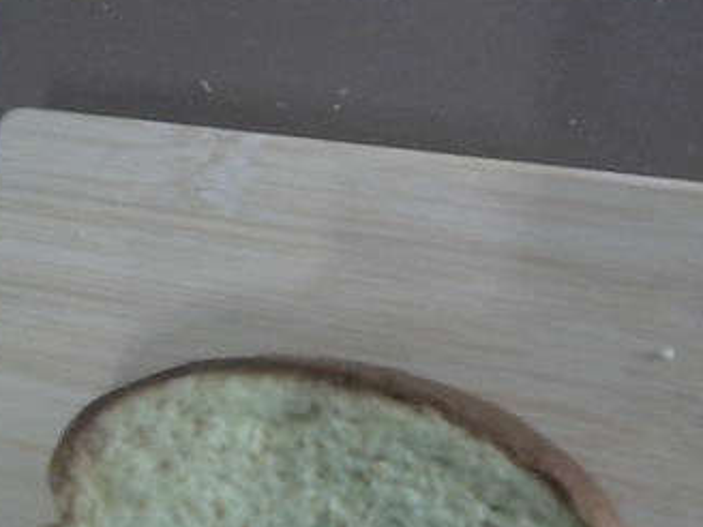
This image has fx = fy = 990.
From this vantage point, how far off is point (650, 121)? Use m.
Maybe 0.183m.
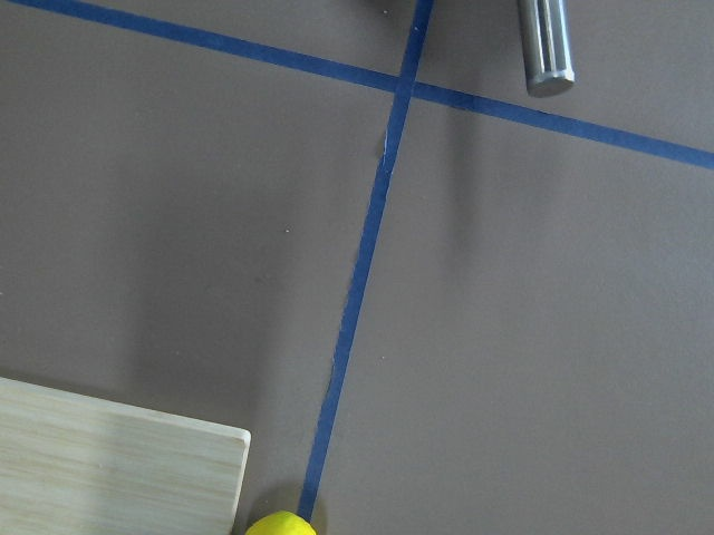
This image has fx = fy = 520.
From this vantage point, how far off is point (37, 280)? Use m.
Maybe 0.329m.
